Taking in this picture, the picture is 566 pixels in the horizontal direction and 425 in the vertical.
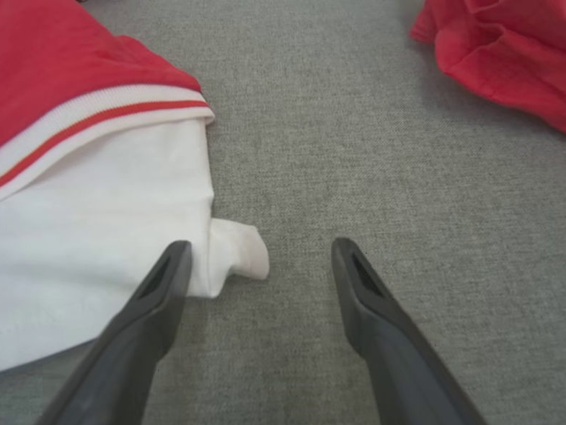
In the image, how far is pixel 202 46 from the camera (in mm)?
200

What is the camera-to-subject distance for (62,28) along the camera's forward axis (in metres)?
0.15

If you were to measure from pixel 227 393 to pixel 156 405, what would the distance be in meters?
0.02

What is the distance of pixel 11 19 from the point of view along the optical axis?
0.485 ft

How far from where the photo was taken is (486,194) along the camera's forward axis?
0.13 metres

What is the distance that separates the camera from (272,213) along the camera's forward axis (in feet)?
0.42

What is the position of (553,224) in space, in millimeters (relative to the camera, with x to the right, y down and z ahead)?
(95, 4, 126)

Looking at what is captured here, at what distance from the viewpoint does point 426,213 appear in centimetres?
12.9

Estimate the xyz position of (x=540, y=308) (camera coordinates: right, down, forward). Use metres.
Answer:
(0.079, 0.029, 0.107)

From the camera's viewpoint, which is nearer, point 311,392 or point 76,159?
point 311,392

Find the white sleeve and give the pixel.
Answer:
(85, 256)

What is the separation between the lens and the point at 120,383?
6.4 cm

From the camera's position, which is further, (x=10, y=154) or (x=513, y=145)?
(x=513, y=145)

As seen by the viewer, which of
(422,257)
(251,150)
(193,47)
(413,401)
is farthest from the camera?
(193,47)

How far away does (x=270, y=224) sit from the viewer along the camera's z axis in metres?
0.13

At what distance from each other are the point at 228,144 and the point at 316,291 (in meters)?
0.07

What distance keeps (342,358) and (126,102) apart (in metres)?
0.12

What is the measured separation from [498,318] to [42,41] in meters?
0.20
